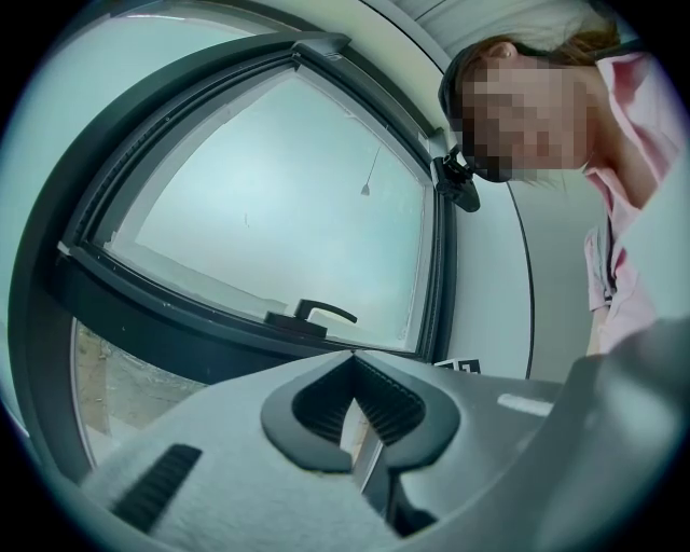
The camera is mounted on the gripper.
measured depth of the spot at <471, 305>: 46 cm
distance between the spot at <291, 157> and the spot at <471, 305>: 68 cm
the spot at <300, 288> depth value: 32 cm
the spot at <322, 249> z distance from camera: 36 cm
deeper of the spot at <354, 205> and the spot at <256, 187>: the spot at <354, 205>
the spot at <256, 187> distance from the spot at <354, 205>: 25 cm
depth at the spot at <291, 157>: 33 cm
